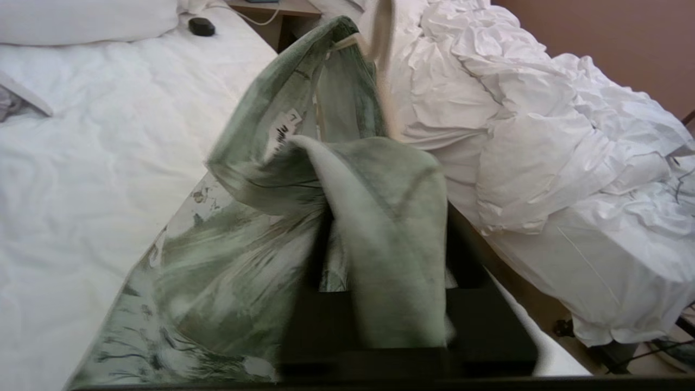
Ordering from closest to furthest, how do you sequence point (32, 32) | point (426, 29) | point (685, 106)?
point (32, 32) → point (426, 29) → point (685, 106)

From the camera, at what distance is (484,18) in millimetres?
1337

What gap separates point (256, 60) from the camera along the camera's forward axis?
0.846 meters

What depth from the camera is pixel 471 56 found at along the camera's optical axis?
1082 millimetres

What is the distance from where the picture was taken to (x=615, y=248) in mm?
806

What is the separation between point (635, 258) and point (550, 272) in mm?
198

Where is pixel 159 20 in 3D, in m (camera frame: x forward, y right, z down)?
(0.754, -0.401, -0.387)

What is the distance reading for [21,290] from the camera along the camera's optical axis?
1.155 feet

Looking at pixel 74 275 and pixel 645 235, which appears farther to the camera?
pixel 645 235

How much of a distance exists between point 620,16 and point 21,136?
228.7 cm

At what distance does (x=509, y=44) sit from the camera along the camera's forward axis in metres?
1.190

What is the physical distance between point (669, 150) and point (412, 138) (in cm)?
73.9

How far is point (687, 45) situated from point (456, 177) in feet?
5.087

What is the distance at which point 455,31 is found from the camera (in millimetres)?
1176

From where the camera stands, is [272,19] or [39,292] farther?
[272,19]

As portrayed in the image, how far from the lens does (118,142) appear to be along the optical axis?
52.6 centimetres

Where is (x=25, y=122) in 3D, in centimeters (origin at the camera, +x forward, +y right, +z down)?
(50.6, -46.2, -11.2)
